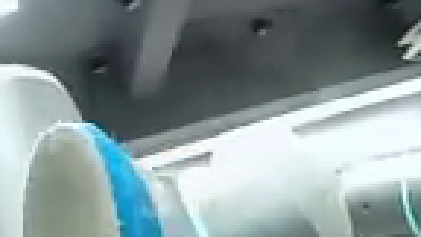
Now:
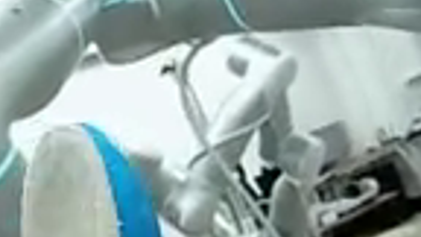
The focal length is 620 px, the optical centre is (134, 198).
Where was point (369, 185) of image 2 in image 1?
out of view
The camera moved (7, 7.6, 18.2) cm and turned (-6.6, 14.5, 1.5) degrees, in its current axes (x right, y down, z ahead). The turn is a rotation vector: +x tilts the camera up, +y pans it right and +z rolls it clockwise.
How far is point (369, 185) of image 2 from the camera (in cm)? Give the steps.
Same point in image 1: out of view, so can't triangulate
Depth by eye ~ 237.8 cm
